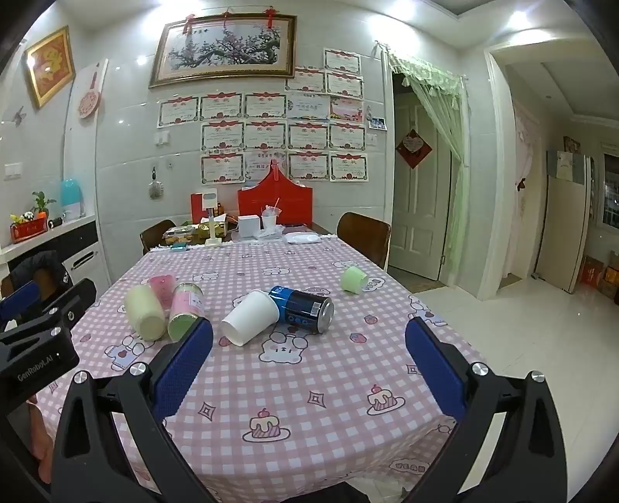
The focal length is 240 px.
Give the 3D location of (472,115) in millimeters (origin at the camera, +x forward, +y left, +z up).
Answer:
(1593, -1551, 1288)

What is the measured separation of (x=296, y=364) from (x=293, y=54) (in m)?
1.71

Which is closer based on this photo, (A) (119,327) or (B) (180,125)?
(A) (119,327)

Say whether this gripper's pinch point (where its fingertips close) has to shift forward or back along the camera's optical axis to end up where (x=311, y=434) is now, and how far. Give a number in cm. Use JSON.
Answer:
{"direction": "forward", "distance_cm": 8.6}

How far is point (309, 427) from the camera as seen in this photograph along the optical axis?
0.23 meters

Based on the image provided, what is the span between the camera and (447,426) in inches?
9.18

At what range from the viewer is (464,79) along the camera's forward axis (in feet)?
4.89

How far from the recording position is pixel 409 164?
2.26 meters

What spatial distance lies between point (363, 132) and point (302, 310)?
1484 millimetres

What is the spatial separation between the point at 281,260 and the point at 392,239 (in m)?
2.15

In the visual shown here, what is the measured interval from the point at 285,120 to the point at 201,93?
1.911ft

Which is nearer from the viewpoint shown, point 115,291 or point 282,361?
point 282,361

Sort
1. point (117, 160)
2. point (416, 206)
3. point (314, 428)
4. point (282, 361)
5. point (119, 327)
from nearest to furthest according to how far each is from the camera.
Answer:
1. point (314, 428)
2. point (282, 361)
3. point (119, 327)
4. point (117, 160)
5. point (416, 206)

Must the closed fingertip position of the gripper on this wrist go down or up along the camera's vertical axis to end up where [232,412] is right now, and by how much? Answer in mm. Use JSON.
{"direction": "down", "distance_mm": 165}

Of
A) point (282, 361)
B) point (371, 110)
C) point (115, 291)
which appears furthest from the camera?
point (371, 110)

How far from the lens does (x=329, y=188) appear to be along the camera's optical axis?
5.075ft

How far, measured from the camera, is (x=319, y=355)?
35.7 cm

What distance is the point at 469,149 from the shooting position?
1.73 metres

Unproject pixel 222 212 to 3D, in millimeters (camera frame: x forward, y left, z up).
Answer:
(1308, 498, 226)

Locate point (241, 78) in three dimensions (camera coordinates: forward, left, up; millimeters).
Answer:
(1183, 428, 1102)

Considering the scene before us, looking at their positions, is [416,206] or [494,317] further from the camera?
[416,206]

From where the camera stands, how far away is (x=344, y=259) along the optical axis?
2.578 feet

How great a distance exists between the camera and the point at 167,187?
1275mm

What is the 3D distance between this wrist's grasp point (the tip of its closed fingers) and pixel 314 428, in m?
0.20

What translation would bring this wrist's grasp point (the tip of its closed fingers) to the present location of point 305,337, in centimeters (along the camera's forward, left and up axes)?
(27.1, 0.7, -11.4)

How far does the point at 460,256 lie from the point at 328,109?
182.9cm

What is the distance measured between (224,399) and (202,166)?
1378 millimetres
